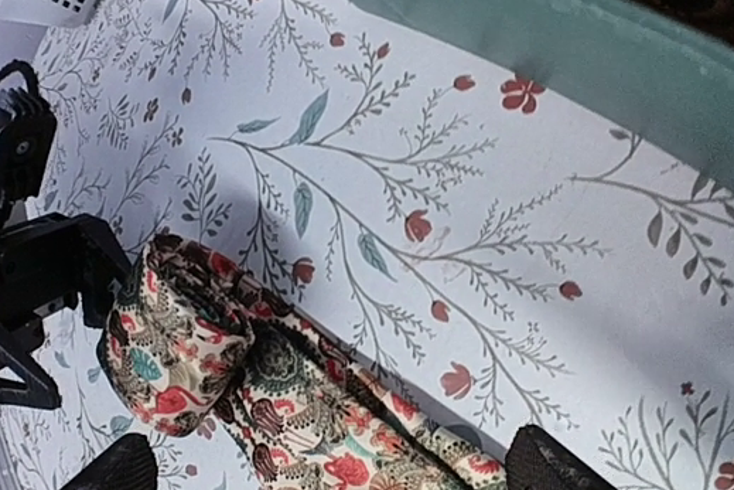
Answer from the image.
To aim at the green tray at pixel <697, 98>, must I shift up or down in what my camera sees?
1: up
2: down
1
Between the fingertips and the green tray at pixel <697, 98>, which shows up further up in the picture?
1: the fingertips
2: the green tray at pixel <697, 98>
2
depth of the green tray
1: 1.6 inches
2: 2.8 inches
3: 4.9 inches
2
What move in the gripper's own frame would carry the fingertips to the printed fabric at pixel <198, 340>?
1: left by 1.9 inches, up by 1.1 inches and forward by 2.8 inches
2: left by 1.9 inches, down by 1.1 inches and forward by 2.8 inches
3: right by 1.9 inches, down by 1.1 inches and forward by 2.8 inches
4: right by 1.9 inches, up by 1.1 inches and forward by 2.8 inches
2
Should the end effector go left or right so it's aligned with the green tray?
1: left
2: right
2
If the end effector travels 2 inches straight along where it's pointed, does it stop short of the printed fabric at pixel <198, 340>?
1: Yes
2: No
1
